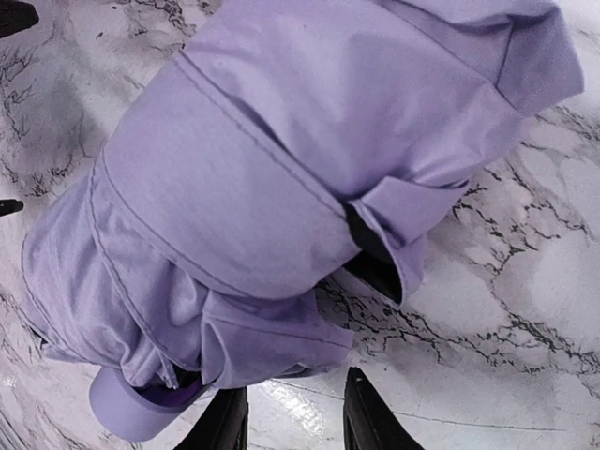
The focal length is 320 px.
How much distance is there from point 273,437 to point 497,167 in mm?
146

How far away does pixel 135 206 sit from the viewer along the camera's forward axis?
0.184ft

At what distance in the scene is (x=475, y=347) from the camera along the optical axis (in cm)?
10.8

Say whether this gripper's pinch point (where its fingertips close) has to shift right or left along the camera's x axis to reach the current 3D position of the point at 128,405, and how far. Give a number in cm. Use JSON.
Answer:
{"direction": "left", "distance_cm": 4.3}

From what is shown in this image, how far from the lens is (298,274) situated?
0.07m

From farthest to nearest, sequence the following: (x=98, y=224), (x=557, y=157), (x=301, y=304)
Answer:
(x=557, y=157) > (x=301, y=304) > (x=98, y=224)

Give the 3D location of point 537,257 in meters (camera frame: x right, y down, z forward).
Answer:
(0.099, 0.014, 0.104)

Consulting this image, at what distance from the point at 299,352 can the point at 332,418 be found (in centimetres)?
6.5

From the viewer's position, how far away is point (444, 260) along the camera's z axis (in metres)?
0.11

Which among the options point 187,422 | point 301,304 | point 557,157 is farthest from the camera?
point 187,422

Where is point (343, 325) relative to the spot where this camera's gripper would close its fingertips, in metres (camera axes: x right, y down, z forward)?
(0.018, -0.013, 0.023)

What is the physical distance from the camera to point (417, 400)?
0.366 feet

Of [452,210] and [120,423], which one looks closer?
[120,423]

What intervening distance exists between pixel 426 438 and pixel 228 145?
13.9 cm

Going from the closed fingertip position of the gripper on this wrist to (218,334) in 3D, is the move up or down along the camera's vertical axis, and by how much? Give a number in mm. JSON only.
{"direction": "up", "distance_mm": 29}

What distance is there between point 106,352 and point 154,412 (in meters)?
0.02

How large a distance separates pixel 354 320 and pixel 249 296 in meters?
0.06

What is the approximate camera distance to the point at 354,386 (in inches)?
3.17

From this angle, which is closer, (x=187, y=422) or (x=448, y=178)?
(x=448, y=178)

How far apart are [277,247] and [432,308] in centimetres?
7.9

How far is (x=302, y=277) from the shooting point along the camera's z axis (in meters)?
0.07

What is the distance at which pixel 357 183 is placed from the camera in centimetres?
6.0

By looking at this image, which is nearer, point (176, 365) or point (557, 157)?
point (176, 365)

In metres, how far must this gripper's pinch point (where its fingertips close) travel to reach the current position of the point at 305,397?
0.03

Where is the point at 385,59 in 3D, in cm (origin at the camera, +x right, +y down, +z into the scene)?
(1.6, -2.9, 5.0)

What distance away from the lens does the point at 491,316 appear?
107 millimetres

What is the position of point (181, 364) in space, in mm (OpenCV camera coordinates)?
(-24, 30, 62)
